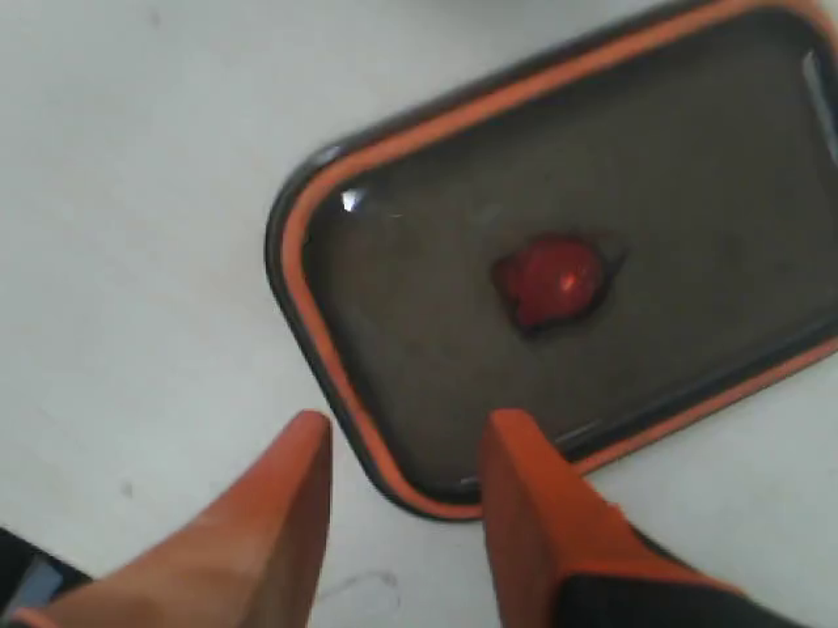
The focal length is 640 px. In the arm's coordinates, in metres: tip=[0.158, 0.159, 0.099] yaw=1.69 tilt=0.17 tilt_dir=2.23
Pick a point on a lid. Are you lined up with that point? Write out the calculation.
Lid: at (681, 183)
Where the gripper would land: (365, 296)
Error right in the picture ≈ 0.115 m
Error up in the picture ≈ 0.038 m
Picture right, in the arm's axes = (cos(yaw), sin(yaw)) = (cos(1.69), sin(1.69)) = (-0.119, 0.993)
Picture up, in the arm's axes = (-sin(yaw), cos(yaw)) = (-0.993, -0.119)
Move = error right · picture right + error up · picture up = 0.115 · (-0.119, 0.993) + 0.038 · (-0.993, -0.119) = (-0.051, 0.110) m
New position = tip + move = (0.158, 0.159) + (-0.051, 0.110) = (0.107, 0.269) m
Distance to move = √((-0.051)² + 0.110²) = 0.121 m
Lined up (within 0.02 m)? 0.121 ≥ 0.02, so no
